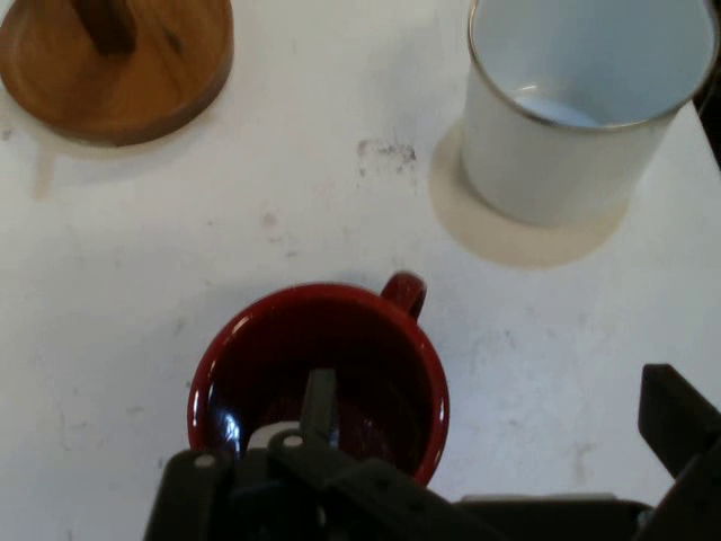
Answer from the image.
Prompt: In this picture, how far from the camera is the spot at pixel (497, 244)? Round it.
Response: Around 0.38 meters.

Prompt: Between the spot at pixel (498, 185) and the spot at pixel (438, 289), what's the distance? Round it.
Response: Straight line: 0.06 meters.

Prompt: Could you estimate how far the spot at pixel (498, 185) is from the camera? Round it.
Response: It's about 0.35 meters away.

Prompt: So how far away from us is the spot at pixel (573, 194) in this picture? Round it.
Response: Close to 0.33 meters.

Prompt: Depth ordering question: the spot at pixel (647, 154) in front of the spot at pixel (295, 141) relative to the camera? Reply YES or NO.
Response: YES

